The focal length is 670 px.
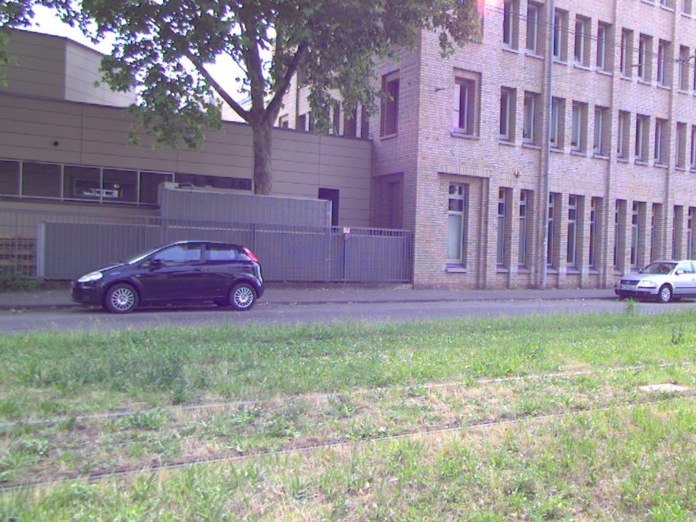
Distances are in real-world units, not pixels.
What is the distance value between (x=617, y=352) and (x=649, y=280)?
1421cm

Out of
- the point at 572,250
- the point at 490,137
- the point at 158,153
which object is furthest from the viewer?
the point at 572,250

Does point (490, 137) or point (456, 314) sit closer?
point (456, 314)

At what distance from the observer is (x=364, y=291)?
19.3 meters

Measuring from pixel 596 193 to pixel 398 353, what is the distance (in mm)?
21142

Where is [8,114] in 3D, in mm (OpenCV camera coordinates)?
(-9554, -3975, 19749)

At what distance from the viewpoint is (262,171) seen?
20.8 metres

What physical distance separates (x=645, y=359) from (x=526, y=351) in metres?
1.48

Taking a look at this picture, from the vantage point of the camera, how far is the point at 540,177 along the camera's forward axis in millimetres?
25034

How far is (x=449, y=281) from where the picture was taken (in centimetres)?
2355

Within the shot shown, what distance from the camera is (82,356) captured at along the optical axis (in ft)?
25.5

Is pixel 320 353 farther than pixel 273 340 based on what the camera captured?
No

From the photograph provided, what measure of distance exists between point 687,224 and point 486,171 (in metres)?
12.5

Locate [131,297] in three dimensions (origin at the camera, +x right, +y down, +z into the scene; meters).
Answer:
(-4.38, 0.71, 14.08)

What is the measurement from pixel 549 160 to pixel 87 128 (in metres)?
16.2

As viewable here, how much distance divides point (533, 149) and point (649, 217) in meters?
7.67

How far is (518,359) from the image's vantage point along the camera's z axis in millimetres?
8229

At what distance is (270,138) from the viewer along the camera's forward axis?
2335cm

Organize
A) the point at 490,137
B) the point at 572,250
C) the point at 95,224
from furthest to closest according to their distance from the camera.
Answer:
1. the point at 572,250
2. the point at 490,137
3. the point at 95,224

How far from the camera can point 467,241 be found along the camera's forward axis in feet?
78.2

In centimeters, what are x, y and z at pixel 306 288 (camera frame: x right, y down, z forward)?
(-117, 76, 1961)

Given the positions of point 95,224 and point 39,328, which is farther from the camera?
point 95,224

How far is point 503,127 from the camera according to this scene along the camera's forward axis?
24.8m
